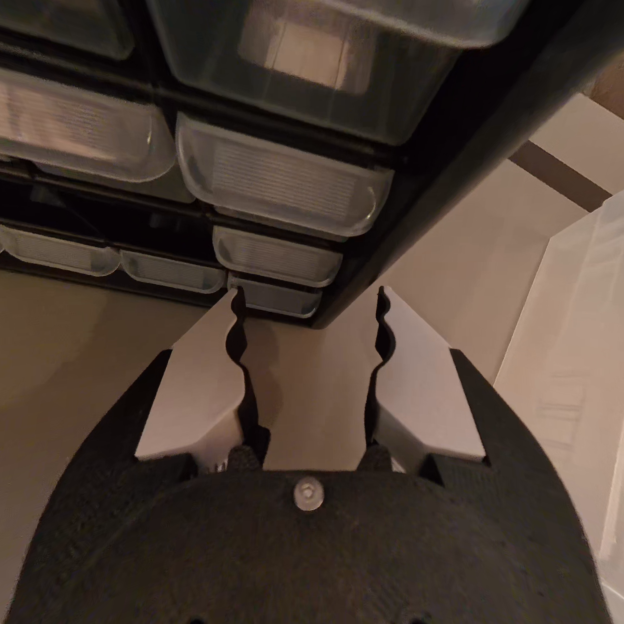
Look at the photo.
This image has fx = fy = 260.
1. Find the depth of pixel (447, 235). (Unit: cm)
25.7 cm
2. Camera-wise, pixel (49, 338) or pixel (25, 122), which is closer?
pixel (25, 122)
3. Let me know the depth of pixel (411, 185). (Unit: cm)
6.3 cm
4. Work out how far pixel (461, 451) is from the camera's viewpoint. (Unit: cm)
6.0 cm
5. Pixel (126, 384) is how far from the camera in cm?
18.0 cm
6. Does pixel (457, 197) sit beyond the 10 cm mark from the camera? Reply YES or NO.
NO
